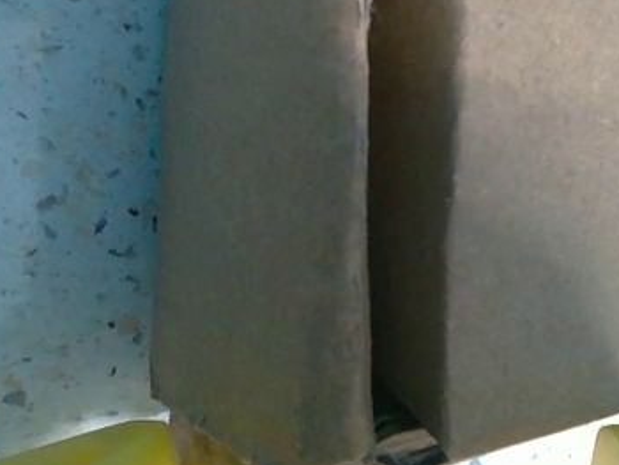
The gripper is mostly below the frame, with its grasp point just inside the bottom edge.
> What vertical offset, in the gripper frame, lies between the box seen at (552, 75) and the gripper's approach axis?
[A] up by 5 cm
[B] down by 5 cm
A
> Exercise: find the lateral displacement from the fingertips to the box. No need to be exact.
right by 2 cm
